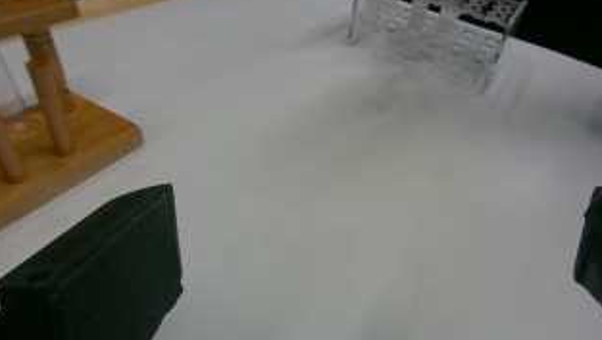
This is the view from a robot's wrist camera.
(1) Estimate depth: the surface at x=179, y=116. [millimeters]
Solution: 320 mm
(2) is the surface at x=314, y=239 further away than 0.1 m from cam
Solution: yes
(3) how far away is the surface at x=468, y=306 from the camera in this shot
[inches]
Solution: 8.4 in
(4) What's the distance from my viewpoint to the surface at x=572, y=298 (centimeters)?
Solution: 22.2 cm
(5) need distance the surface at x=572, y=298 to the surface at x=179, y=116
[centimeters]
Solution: 28.7 cm
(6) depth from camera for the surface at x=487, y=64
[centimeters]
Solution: 39.2 cm
